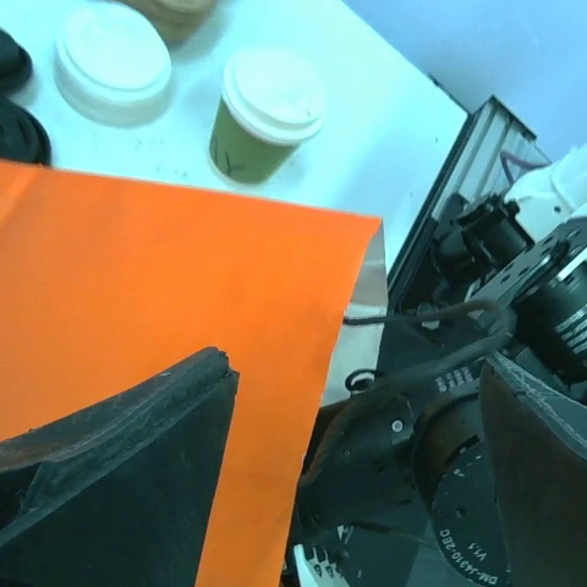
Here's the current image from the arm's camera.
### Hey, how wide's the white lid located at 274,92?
Edge to edge, the white lid located at 274,92 spans 8.3cm.

